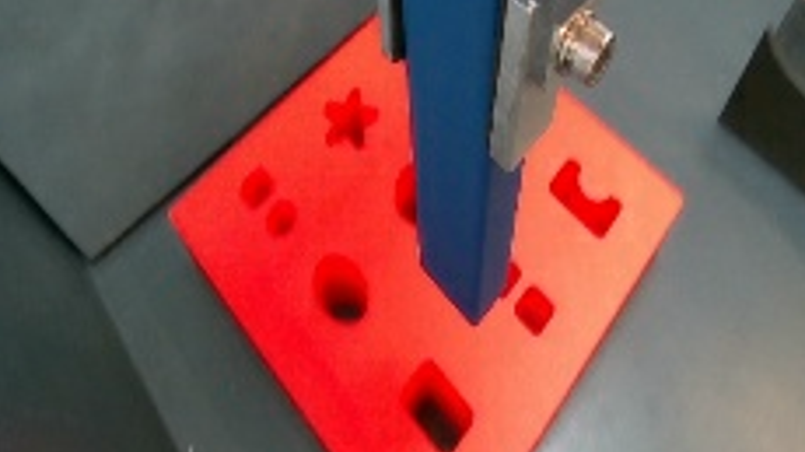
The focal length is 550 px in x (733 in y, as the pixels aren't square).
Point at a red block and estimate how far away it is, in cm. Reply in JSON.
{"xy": [306, 229], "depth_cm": 33.2}
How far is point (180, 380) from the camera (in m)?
0.344
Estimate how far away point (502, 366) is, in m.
0.298
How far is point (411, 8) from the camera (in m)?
0.142
